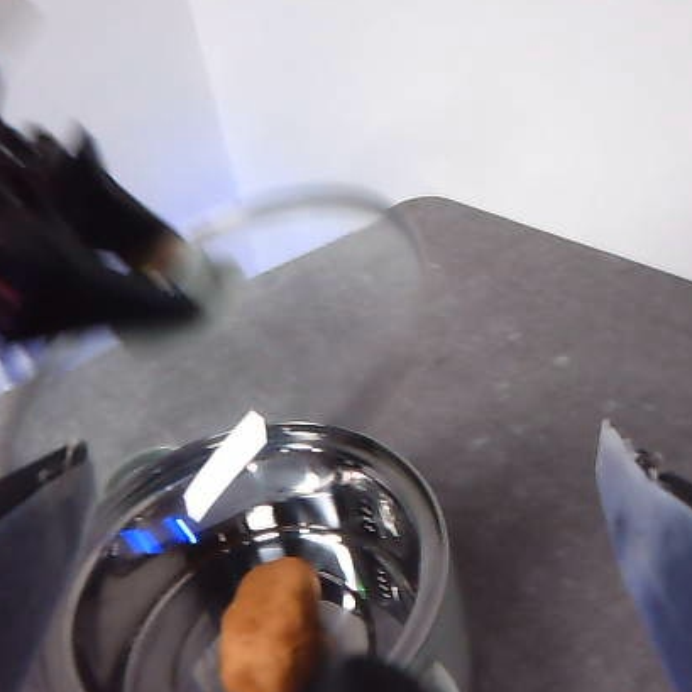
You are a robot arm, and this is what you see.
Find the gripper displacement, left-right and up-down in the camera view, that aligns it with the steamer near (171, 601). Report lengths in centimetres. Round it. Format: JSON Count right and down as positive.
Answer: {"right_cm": -12, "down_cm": 30}
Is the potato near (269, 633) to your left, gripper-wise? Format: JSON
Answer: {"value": true}
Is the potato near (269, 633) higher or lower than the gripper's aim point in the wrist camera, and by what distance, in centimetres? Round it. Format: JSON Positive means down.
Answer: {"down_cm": 26}
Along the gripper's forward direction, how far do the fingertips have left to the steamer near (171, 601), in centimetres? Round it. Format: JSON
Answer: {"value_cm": 30}
